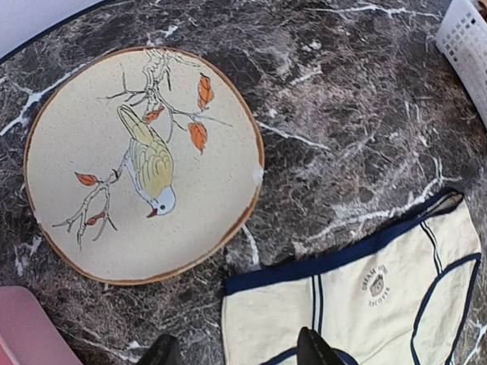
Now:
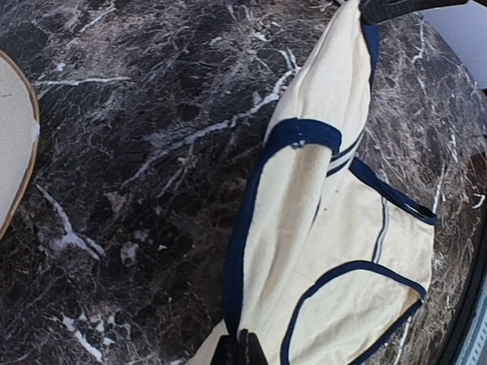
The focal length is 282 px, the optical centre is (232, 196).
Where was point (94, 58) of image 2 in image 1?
[303, 117]
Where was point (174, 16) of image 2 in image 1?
[367, 100]
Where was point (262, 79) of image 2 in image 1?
[418, 182]
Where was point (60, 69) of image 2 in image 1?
[272, 115]
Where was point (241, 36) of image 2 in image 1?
[411, 137]
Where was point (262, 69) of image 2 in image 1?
[419, 172]
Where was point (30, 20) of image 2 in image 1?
[242, 49]
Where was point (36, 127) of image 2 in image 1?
[260, 172]
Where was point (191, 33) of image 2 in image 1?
[378, 122]
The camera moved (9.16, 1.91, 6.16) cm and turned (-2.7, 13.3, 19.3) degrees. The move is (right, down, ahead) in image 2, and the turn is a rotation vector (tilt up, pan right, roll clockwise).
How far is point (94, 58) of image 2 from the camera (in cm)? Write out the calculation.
Match in image 1: (303, 117)
Lens distortion: too large to triangulate
Estimated depth ~ 19.4 cm
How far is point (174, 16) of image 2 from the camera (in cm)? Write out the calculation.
Match in image 1: (367, 100)
Lens distortion: too large to triangulate
Estimated depth ~ 22.2 cm
